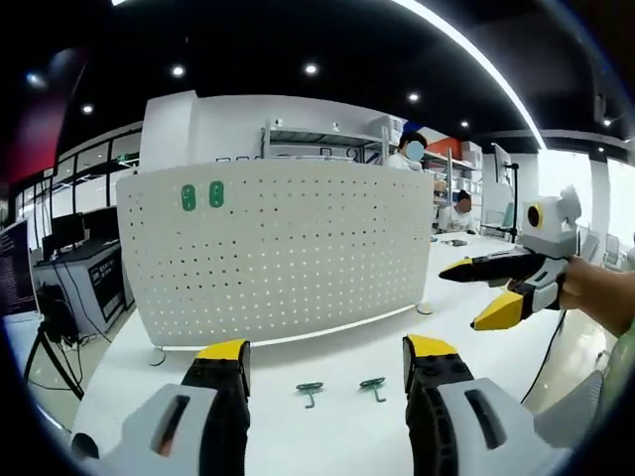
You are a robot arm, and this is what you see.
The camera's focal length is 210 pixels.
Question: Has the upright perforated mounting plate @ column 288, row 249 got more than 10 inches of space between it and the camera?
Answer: Yes.

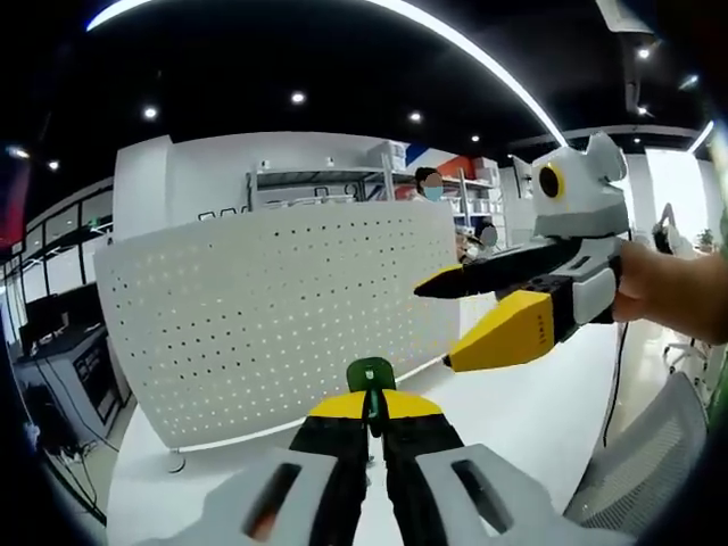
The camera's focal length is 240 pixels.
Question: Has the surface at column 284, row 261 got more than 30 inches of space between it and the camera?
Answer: No.

